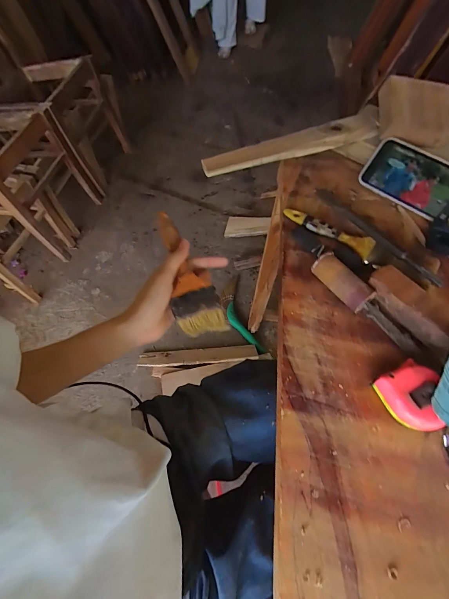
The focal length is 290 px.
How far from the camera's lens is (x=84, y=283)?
1438 millimetres

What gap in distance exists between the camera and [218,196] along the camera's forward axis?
1713 millimetres

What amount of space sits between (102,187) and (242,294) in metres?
0.86

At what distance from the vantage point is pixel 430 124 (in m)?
0.45

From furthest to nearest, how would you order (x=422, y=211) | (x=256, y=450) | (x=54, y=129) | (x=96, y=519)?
(x=54, y=129)
(x=256, y=450)
(x=422, y=211)
(x=96, y=519)

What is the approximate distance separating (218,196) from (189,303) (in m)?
1.49

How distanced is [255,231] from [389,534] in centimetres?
137.8

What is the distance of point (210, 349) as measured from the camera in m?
1.24

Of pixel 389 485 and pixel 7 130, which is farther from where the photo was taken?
pixel 7 130

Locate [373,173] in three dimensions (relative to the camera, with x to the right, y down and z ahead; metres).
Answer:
(0.244, -0.206, 0.477)

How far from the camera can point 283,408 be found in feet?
1.07

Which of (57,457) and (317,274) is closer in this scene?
(57,457)

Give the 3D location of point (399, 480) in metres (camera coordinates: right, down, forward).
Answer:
(0.177, 0.183, 0.296)

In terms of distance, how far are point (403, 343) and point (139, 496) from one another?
0.33 m

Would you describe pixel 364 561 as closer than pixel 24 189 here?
Yes

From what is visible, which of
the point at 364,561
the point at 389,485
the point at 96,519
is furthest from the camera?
the point at 389,485

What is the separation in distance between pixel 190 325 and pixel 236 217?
52.29 inches

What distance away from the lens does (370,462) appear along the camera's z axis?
30.2 cm

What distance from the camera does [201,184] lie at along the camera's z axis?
1.86 metres

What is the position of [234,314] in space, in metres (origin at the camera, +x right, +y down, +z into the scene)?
(0.046, 0.068, 1.341)

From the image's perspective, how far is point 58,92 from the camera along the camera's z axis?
116.8cm

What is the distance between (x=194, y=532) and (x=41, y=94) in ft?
5.71

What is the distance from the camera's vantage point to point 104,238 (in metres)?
1.58
